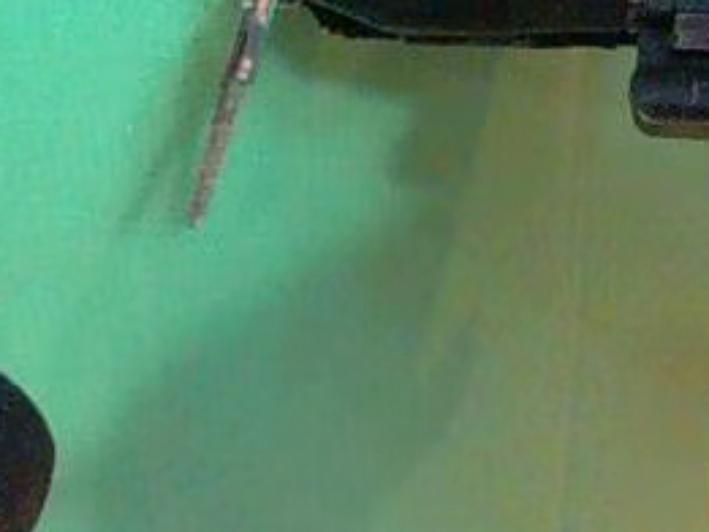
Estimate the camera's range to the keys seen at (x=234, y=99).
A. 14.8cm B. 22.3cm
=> B
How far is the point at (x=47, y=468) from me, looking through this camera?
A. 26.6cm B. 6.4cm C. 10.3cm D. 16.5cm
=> C
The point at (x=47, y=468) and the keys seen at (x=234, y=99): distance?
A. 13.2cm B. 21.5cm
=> A
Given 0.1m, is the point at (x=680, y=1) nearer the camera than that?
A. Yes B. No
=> B
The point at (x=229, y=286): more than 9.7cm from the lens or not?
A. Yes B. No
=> A
